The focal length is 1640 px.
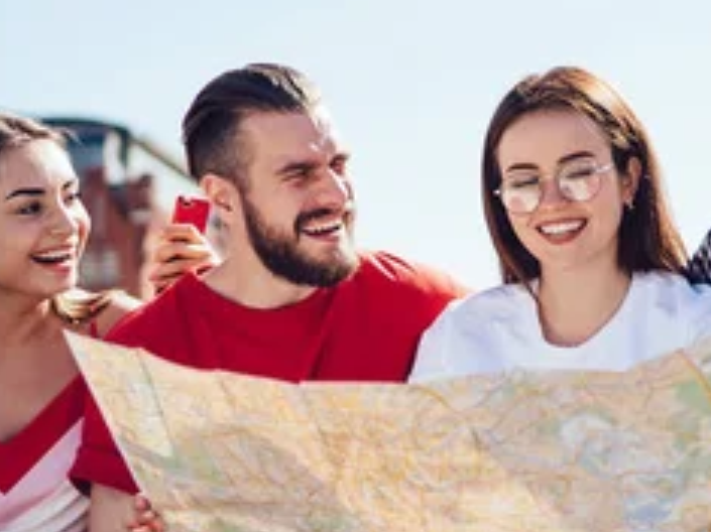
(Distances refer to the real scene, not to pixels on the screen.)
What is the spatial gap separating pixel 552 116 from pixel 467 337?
1.27ft

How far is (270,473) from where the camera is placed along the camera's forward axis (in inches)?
94.3

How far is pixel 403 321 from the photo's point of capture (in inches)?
116

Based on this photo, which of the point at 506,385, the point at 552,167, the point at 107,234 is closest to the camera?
the point at 506,385

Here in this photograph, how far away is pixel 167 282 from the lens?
330 centimetres

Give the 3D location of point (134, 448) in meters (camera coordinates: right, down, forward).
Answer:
(-0.33, 0.28, 2.50)

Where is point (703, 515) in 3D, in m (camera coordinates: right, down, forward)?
(0.47, 0.33, 2.17)

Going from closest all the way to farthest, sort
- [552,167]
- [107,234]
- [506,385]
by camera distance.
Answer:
[506,385]
[552,167]
[107,234]

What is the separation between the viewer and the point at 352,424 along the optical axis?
2.32 m

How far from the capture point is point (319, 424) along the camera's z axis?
2.33 metres

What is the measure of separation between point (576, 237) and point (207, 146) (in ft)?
2.69

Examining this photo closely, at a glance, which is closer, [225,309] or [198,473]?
[198,473]

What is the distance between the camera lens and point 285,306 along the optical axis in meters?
3.00

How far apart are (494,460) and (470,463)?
4 cm

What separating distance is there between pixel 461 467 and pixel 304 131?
38.1 inches

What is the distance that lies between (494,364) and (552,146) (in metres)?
0.36

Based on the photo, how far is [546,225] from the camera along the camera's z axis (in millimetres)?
2624

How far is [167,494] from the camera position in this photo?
8.16 feet

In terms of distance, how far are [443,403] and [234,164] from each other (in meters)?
0.94

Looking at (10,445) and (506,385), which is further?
(10,445)

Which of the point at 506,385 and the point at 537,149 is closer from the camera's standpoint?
the point at 506,385

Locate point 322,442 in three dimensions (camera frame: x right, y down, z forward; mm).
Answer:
(-47, 252, 2344)

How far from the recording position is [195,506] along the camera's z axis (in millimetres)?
2481
